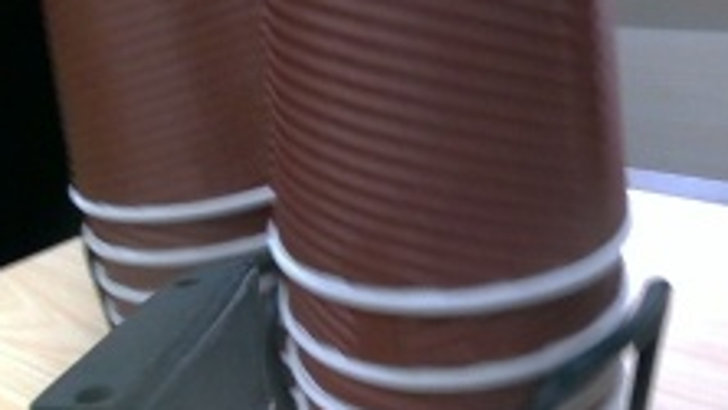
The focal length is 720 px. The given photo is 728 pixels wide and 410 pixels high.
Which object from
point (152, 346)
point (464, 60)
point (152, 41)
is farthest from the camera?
point (152, 41)

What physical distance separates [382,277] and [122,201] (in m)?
0.108

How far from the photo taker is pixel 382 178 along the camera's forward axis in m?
0.139

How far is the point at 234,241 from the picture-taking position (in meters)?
0.220

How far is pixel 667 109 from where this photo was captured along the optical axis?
1.585 metres

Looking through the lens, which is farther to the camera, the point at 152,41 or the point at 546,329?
the point at 152,41

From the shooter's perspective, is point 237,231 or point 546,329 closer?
point 546,329

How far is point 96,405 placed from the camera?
67 millimetres

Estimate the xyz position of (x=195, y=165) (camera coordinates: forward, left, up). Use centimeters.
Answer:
(21.3, 4.7, 1.1)

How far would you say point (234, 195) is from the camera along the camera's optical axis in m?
0.216

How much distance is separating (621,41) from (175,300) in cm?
167.4

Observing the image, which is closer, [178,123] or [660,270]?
[178,123]

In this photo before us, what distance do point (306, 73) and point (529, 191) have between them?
0.050 m

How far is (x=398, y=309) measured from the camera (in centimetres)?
14.2

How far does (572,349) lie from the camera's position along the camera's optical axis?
5.78 inches

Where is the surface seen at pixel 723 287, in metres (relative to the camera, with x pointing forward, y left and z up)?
(0.398, -0.214, -0.048)

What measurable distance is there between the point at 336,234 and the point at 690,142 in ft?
5.337

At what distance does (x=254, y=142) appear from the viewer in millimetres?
219

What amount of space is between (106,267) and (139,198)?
0.031 metres

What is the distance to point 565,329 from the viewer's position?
0.478 ft

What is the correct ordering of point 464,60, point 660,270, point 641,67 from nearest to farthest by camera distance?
point 464,60, point 660,270, point 641,67

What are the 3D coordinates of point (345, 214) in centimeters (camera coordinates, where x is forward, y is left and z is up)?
(14.5, 0.3, -0.2)

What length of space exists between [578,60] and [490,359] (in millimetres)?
63
